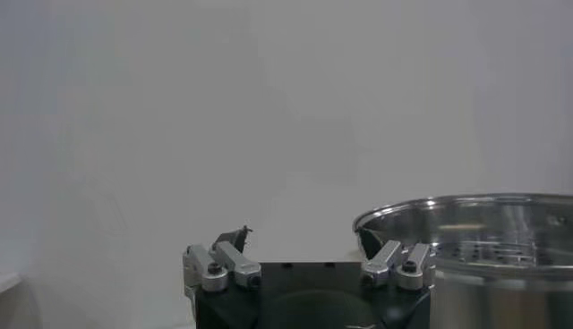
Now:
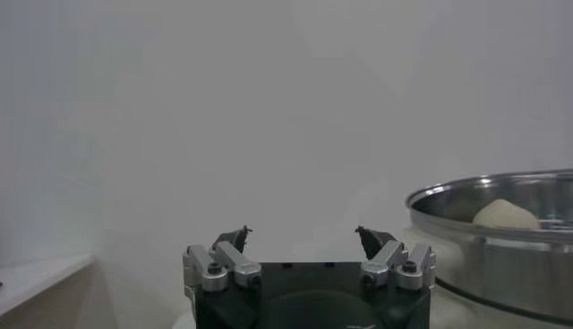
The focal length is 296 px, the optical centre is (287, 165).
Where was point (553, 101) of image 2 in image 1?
[497, 125]
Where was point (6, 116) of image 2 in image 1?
out of view
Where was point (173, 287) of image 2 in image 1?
[115, 308]
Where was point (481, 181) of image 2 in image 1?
[426, 203]
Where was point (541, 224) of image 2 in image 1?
[480, 246]
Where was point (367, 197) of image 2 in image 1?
[323, 213]
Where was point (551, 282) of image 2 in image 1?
[475, 312]
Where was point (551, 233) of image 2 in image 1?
[476, 265]
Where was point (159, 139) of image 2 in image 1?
[105, 148]
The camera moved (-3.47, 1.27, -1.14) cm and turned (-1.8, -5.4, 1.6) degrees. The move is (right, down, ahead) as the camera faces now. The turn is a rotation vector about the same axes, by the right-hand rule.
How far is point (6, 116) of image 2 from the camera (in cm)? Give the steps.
Same point in image 1: out of view, so can't triangulate
Estimated depth: about 59.7 cm
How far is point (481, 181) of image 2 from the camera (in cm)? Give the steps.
Same point in image 1: (426, 203)
Lens distortion: small
Without the rotation = (426, 203) rotated by (1.8, 5.4, -1.6) degrees = (462, 191)
Parallax in x = 462 - 481 = -19 px
Pixels from centre = 462 - 287 = 175 px
Depth = (focal length * move right - pixels from centre * move ahead) / parallax = (296 * (-3.47) - 175 * (-1.14)) / (-19) = (-1027.12 - (-199.5)) / (-19) = -827.62 / (-19) = 43.6 cm
